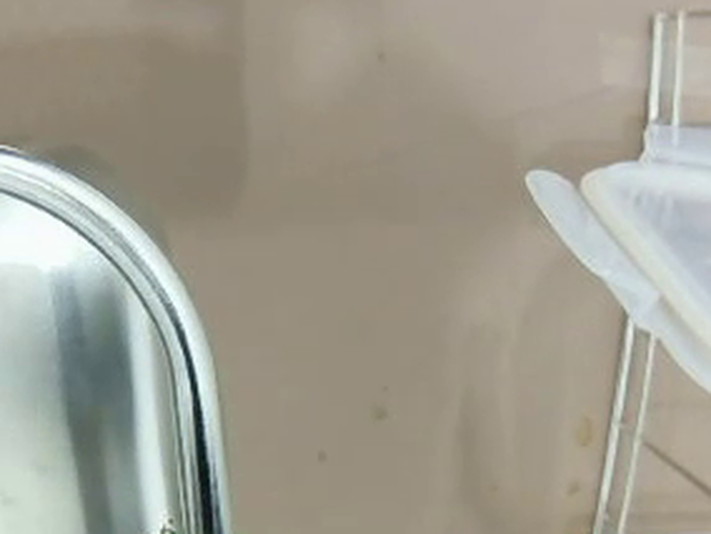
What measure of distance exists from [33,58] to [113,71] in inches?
1.08

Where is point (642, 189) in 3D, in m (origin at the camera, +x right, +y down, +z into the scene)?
(0.100, -0.029, 0.309)

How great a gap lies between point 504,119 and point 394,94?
39mm

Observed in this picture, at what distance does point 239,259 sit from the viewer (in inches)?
12.07

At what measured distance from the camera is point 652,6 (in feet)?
1.003

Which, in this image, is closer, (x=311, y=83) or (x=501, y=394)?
(x=311, y=83)

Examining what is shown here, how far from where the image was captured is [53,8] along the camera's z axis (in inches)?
11.18

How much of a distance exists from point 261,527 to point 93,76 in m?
0.172

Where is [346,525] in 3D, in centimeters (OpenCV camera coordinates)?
(-0.2, 9.5, 32.9)

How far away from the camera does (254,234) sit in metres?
0.306

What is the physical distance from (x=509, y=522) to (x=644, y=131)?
0.153 m

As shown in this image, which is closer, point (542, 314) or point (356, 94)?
point (356, 94)

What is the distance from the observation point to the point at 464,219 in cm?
31.3

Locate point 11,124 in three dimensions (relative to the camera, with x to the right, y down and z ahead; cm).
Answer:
(-11.3, -5.0, 28.9)

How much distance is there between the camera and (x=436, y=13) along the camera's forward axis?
0.299 m

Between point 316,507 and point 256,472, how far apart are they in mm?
27

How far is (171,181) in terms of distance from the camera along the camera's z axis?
0.983ft

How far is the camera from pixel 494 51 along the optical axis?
0.996 ft

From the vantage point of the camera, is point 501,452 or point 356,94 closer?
point 356,94

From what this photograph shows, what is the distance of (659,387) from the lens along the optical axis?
0.333 m

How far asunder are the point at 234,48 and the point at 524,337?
0.141 meters
